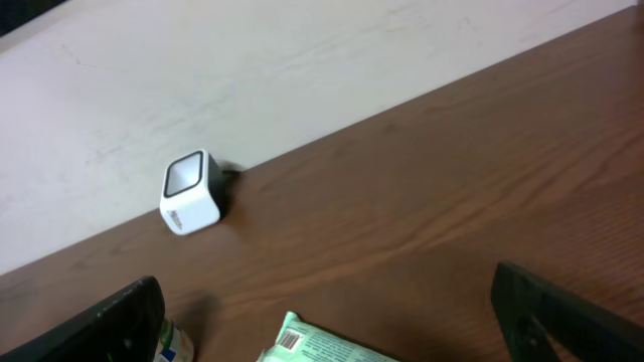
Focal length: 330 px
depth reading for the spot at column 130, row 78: 54 cm
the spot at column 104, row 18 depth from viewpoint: 50 cm
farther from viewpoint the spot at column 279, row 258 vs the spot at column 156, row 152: The spot at column 156, row 152
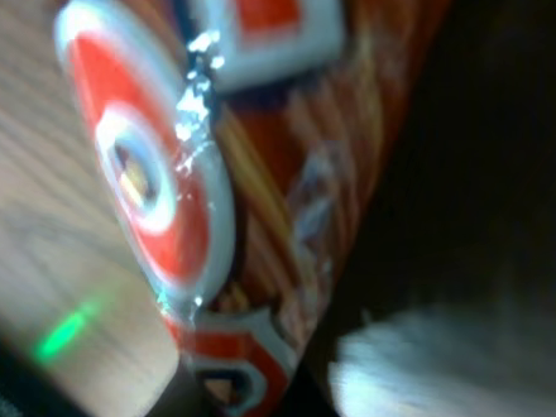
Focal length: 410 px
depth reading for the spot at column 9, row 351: 25 cm
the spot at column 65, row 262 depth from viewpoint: 13 cm
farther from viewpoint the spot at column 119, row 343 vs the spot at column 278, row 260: The spot at column 119, row 343
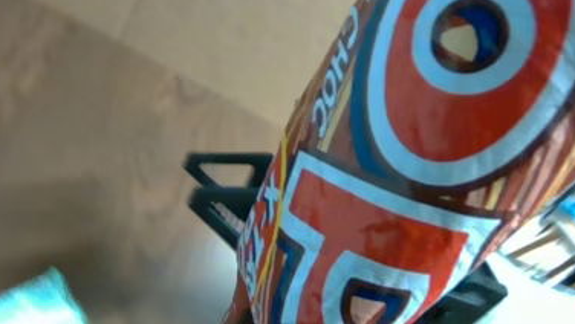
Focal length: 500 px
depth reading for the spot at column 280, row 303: 7 cm
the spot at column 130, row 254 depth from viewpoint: 52 cm
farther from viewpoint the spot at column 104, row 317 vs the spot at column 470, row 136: The spot at column 104, row 317
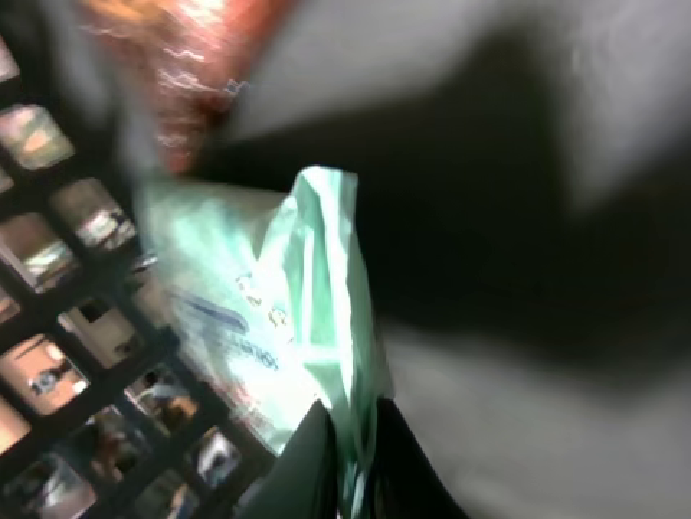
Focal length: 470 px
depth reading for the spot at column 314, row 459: 7 cm
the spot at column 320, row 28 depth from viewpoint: 9 cm
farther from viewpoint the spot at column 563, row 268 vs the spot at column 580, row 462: The spot at column 580, row 462
